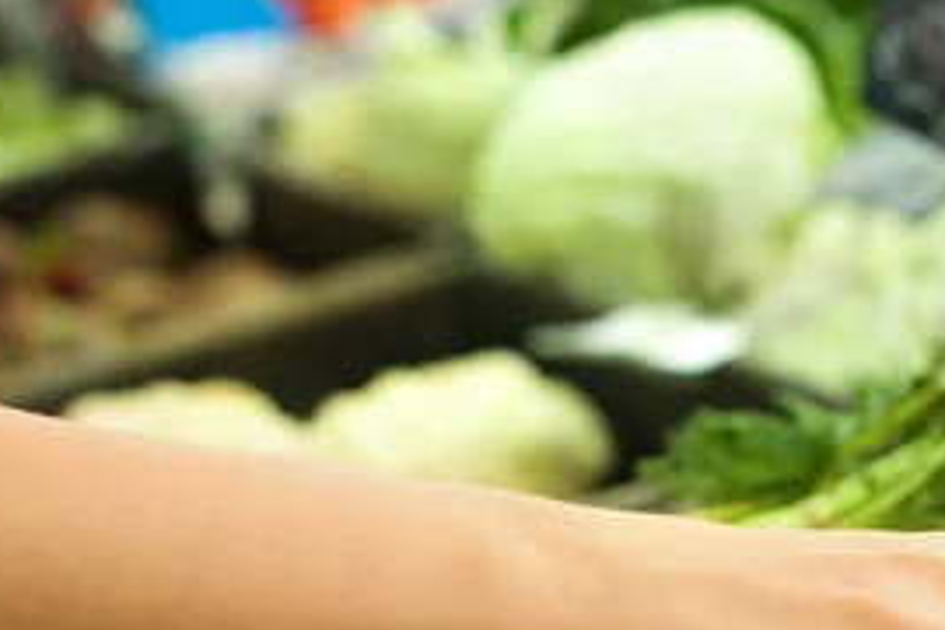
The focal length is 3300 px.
The breadth of the cabbage seen at (656, 162) is about 0.18 m.
